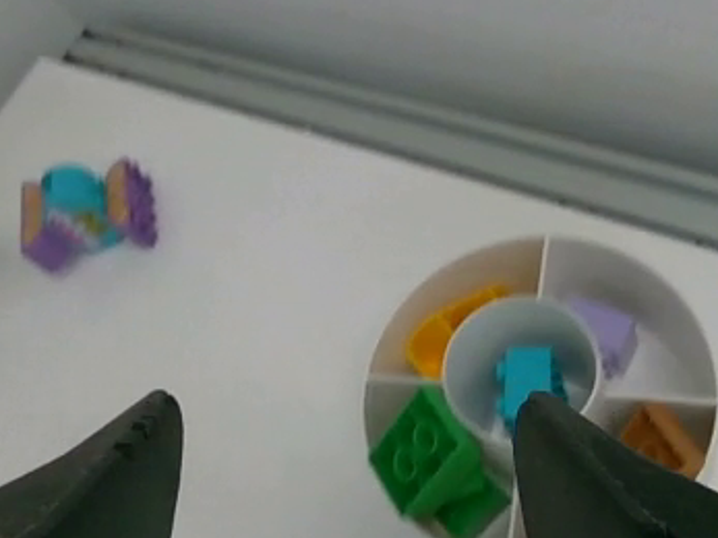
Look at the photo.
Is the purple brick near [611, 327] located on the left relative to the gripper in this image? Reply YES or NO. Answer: NO
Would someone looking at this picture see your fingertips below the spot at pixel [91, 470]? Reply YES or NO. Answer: NO
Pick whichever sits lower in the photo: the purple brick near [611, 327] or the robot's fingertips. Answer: the robot's fingertips
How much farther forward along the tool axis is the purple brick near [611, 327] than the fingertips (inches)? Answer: 5.6 inches
